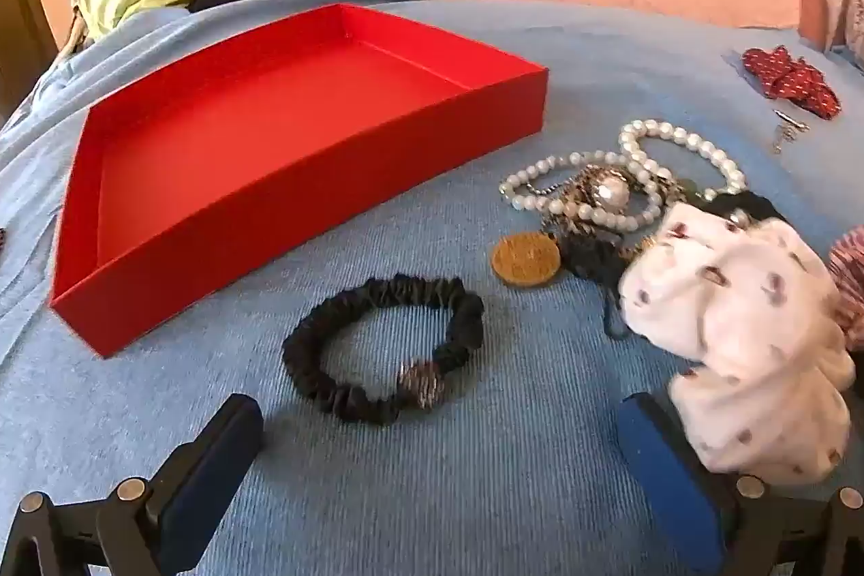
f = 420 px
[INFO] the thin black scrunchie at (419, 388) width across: 5.9 cm
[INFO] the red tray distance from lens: 21.7 cm
